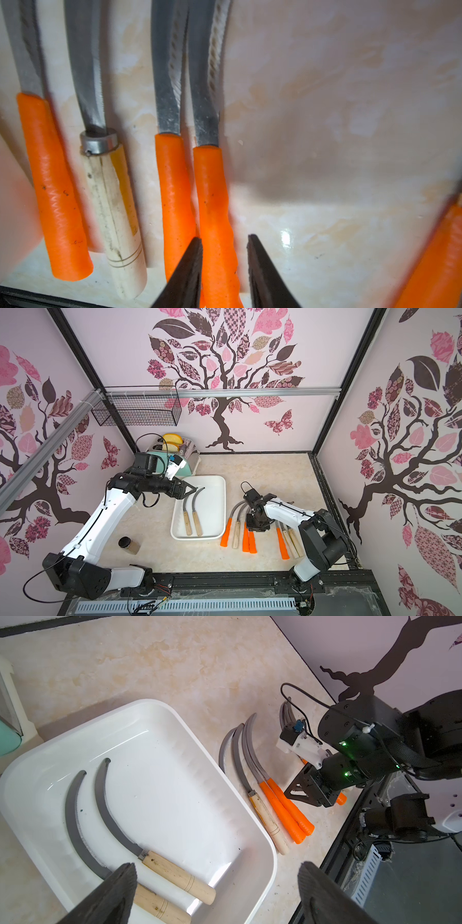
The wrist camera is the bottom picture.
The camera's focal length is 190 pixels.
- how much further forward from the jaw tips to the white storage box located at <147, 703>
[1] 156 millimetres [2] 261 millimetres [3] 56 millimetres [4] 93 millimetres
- 2
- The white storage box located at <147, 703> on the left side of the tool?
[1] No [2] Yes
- 2
